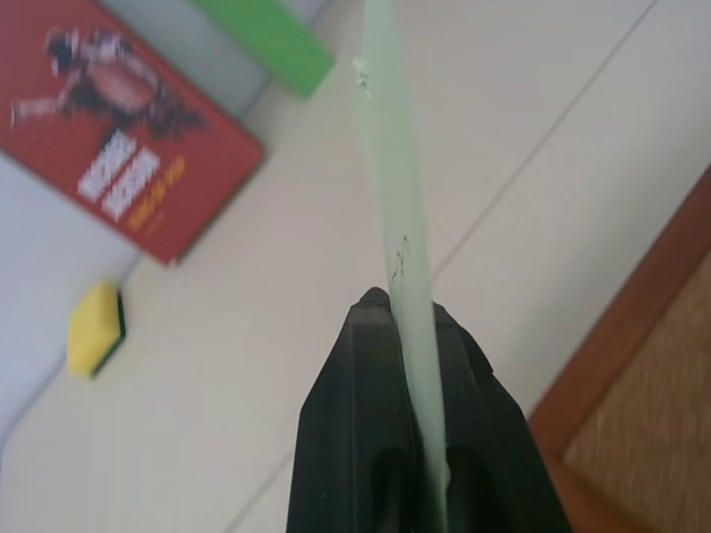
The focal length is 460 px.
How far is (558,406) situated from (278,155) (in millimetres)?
356

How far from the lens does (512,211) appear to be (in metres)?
0.244

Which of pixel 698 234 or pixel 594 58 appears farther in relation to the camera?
pixel 594 58

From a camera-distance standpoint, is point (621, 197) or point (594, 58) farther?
point (594, 58)

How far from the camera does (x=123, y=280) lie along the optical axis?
56.2 cm

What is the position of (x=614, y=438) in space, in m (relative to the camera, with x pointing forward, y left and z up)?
(0.161, -0.093, -0.062)

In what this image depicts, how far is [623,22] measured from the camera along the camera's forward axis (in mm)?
252

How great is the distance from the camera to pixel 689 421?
150 mm

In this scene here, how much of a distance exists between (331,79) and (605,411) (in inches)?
15.32

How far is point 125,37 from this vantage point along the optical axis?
0.387 meters

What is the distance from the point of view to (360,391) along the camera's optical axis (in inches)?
2.45

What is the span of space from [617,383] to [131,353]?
44.6 centimetres

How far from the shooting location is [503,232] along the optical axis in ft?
0.796

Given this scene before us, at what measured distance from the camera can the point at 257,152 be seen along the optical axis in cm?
44.7

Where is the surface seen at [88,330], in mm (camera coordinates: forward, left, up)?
(486, 290, -69)

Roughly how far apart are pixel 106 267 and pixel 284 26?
1.156 ft

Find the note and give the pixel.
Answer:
[399,221]

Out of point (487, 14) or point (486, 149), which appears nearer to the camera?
point (486, 149)
